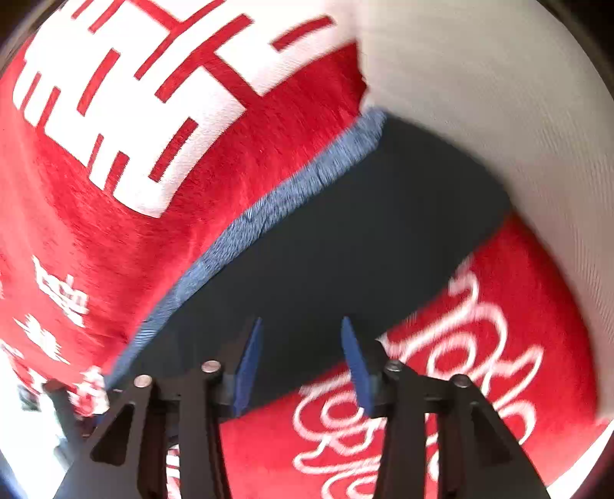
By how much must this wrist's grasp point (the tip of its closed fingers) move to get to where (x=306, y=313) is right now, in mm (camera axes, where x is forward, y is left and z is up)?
(41, -2, -2)

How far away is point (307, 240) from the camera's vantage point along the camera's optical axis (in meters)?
0.189

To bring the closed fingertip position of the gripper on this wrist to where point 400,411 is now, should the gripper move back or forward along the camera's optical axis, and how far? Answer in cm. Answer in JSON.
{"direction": "back", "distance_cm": 7.6}

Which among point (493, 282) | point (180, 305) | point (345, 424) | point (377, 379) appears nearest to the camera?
point (377, 379)

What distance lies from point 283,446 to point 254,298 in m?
0.134

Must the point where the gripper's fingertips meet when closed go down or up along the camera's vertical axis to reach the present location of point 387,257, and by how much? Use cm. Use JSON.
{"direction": "up", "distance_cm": 3.9}

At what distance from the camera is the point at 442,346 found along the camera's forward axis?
0.118m

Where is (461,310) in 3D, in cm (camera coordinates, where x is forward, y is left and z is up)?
(11.7, -9.6, -3.0)

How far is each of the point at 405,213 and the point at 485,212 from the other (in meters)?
0.058

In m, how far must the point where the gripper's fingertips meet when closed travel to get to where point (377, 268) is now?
0.063

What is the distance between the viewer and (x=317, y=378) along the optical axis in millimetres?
152

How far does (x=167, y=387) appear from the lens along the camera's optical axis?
0.063 meters

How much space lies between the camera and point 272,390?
16.6 cm

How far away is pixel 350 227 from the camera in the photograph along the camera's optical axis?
0.561ft

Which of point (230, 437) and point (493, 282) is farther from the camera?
point (230, 437)

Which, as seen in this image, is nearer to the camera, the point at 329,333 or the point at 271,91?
the point at 329,333

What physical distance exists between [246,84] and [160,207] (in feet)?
0.585

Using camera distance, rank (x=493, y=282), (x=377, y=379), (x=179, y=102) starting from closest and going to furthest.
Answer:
(x=377, y=379), (x=493, y=282), (x=179, y=102)

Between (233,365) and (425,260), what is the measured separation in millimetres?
125

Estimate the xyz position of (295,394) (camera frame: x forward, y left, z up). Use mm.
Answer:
(157, 6, -100)

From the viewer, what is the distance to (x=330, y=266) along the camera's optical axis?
172mm

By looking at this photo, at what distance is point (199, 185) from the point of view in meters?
0.256

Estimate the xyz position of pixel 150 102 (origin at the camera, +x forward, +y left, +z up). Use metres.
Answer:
(0.158, 0.152, 0.159)

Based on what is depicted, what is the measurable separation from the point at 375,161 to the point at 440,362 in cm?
15.6

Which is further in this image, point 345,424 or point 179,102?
point 179,102

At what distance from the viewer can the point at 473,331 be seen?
0.110m

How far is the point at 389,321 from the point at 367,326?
1.5 centimetres
